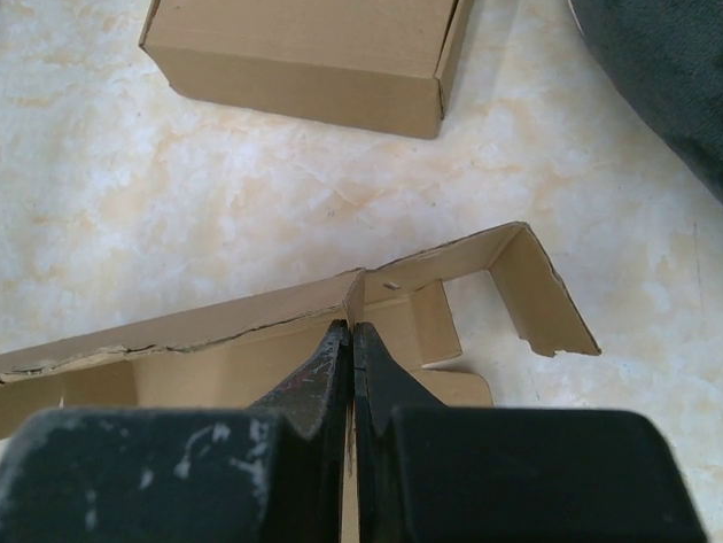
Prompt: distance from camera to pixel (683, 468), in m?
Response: Roughly 0.304 m

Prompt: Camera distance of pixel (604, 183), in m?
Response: Roughly 0.345 m

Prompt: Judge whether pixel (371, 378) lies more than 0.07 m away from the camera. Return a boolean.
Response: True

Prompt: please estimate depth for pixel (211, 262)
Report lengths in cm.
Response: Roughly 40.2 cm

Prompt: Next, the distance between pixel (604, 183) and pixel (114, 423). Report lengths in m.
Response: Roughly 0.383 m

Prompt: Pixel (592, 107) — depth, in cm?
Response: Roughly 35.7 cm

